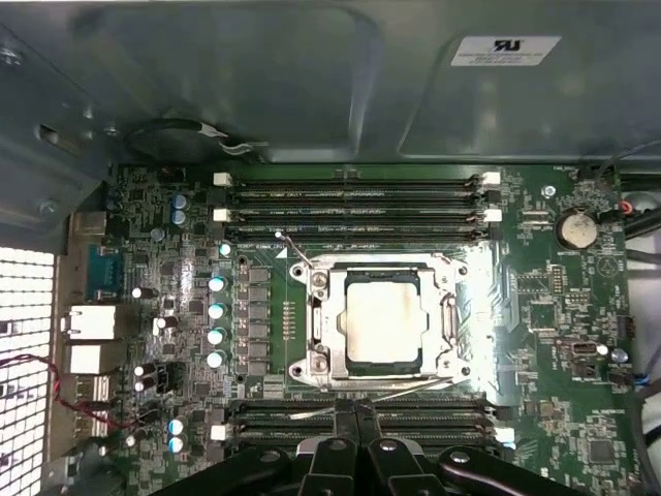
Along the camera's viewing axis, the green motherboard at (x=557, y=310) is 23 cm out.
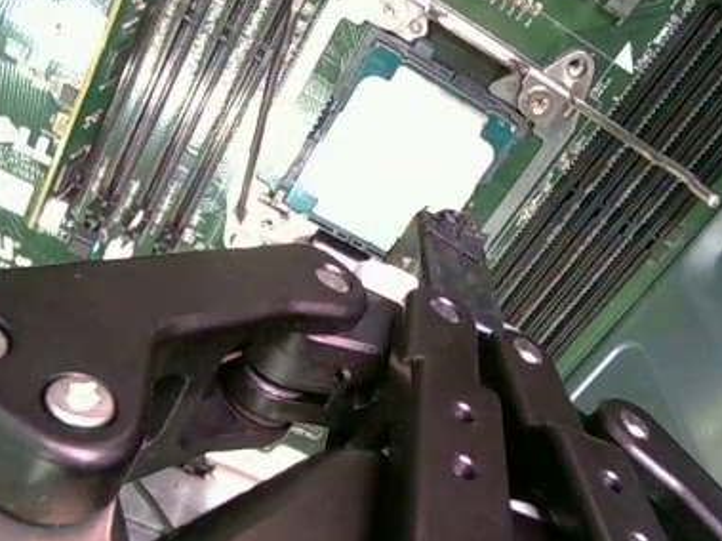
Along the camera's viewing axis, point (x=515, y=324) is 24 cm out.
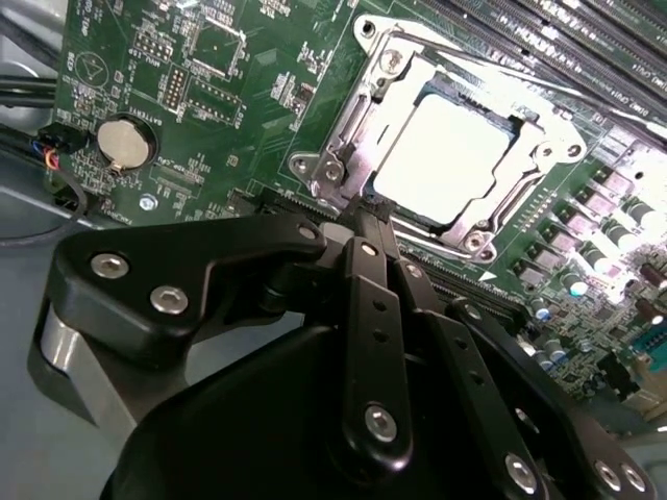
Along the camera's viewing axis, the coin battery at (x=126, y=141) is 16 cm out.
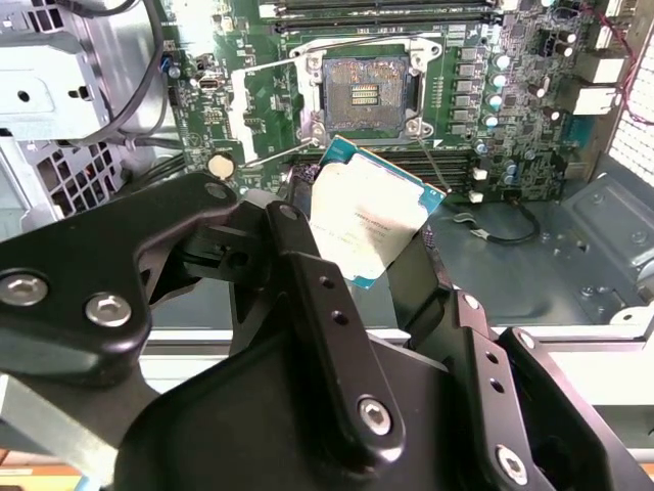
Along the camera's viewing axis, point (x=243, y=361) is 7 cm out.
